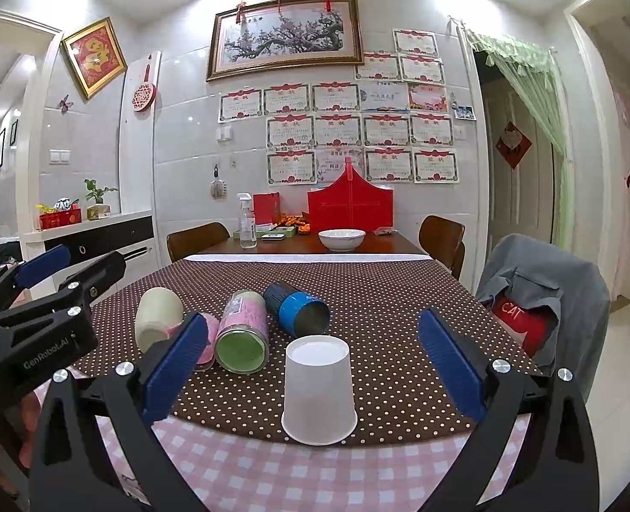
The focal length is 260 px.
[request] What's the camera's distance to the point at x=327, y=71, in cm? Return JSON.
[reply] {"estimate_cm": 126.1}
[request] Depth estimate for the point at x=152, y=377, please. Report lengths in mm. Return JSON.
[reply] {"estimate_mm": 68}
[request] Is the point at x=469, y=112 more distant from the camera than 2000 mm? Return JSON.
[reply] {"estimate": false}
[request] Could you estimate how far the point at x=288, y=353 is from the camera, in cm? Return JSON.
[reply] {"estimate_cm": 20.8}
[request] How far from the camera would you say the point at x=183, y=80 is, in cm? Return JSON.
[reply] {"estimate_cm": 133.4}
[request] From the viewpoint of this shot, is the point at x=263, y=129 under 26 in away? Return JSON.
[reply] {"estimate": false}
